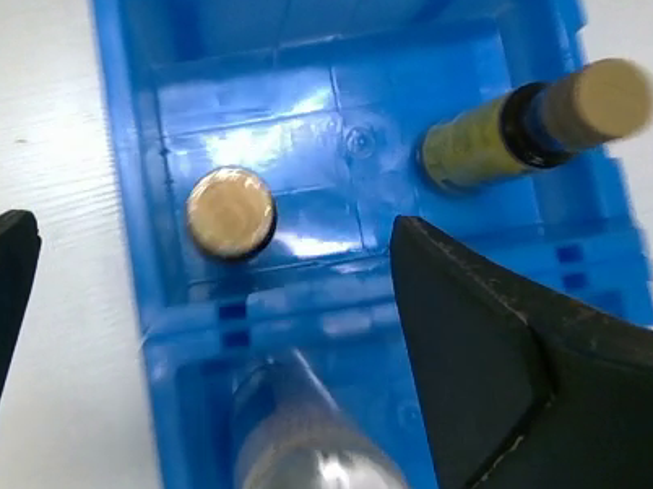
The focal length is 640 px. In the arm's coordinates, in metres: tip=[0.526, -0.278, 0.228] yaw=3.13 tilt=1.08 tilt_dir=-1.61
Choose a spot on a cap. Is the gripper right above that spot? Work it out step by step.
Cap: pixel (229, 203)
Spot straight below the gripper: (207, 242)
Offset right in the image ≈ 0.007 m
Offset up in the image ≈ 0.013 m
Image right, in the arm's axes = (cos(yaw), sin(yaw)) = (cos(3.13), sin(3.13)) = (-1.000, 0.012)
Image up, in the arm's axes = (-sin(yaw), cos(yaw)) = (-0.012, -1.000)
Move = offset right × image right + offset up × image up = 0.007 × (-1.000, 0.012) + 0.013 × (-0.012, -1.000) = (-0.007, -0.013) m
New position = tip + move = (0.526, -0.278) + (-0.007, -0.013) = (0.519, -0.291) m
Length of the move = √((-0.007)² + (-0.013)²) = 0.015 m
Lined up (within 0.02 m)? 0.015 < 0.02, so yes
